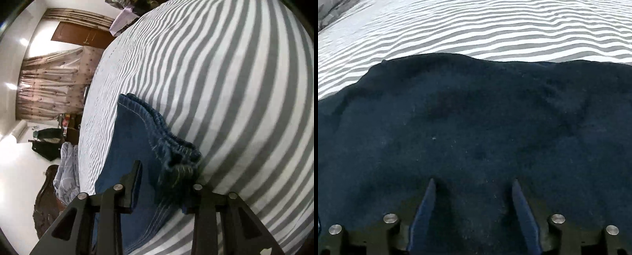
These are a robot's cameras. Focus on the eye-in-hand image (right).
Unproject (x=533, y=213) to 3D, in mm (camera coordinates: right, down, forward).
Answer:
(26, 38, 76)

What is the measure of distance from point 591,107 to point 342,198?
198 mm

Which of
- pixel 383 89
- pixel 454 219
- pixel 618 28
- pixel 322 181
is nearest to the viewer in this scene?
pixel 454 219

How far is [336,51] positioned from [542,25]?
1.278 feet

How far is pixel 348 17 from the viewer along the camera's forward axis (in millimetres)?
491

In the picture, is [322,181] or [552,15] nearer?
[322,181]

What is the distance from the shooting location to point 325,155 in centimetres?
13.2

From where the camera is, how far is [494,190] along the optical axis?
4.13 inches

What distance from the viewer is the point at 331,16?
0.54m

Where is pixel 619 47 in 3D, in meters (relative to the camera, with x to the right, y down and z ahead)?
(0.189, -0.104, 0.181)

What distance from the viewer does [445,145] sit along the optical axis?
0.405 ft

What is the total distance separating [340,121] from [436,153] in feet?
0.36

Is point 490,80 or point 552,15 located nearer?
point 490,80

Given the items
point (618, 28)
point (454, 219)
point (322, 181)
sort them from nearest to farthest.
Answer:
point (454, 219), point (322, 181), point (618, 28)

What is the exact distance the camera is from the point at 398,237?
6.3 cm

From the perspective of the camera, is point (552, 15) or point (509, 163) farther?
point (552, 15)

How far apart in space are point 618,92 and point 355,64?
0.33 metres

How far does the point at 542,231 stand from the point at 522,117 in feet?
0.26

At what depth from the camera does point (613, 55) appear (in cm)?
17.2

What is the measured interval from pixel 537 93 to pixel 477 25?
0.517ft

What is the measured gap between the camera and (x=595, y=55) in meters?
0.17

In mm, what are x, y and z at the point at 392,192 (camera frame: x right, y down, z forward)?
(-51, 41, 108)

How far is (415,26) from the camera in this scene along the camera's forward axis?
274 millimetres
